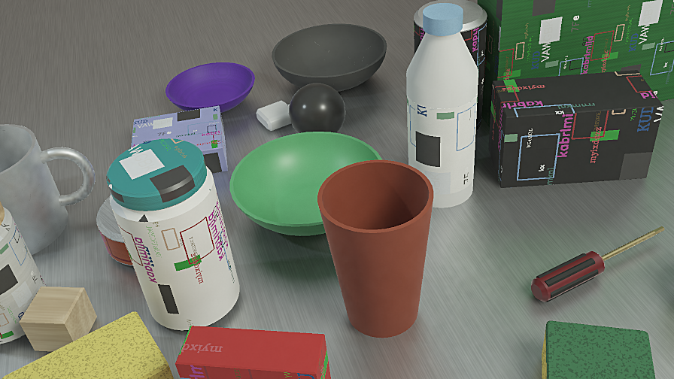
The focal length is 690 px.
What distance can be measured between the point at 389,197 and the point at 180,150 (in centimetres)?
14.8

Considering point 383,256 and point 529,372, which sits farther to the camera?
point 529,372

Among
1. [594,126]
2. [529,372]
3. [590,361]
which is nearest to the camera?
[590,361]

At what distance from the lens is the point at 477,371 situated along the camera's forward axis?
0.465m

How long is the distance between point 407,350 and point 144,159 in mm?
224

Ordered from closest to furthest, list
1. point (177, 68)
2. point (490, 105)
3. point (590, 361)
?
point (590, 361), point (490, 105), point (177, 68)

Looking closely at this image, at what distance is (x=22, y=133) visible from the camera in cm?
60.5

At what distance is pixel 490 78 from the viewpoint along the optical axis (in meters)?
0.662

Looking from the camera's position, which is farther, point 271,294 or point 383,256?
point 271,294

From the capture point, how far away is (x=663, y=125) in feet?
2.193

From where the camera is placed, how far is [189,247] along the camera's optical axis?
0.462 m

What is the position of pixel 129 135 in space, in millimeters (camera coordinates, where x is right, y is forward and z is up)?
(-222, 736, 57)

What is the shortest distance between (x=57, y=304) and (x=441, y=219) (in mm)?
310

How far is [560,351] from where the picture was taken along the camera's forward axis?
0.431m

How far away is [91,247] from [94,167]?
12.5 cm

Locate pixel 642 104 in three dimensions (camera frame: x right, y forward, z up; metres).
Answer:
(0.251, 0.566, 0.070)

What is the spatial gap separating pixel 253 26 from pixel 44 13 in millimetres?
337

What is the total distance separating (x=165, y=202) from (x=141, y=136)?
26.2 centimetres

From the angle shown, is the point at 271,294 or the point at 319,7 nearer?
the point at 271,294

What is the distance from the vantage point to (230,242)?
1.930 feet

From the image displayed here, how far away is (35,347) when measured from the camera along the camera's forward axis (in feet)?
1.665

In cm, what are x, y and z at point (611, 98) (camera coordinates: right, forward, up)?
(22.9, 57.6, 7.6)

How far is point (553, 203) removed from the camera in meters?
0.593
